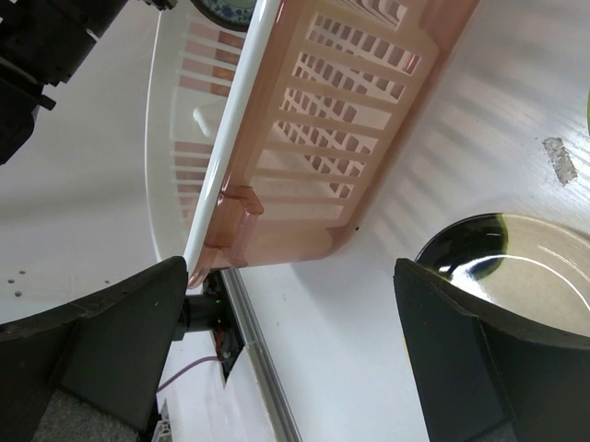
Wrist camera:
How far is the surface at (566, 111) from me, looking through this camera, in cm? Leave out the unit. 21.0
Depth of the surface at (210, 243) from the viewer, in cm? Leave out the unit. 25.1
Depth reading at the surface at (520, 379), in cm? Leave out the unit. 6.2
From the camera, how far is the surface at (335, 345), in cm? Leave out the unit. 37.5
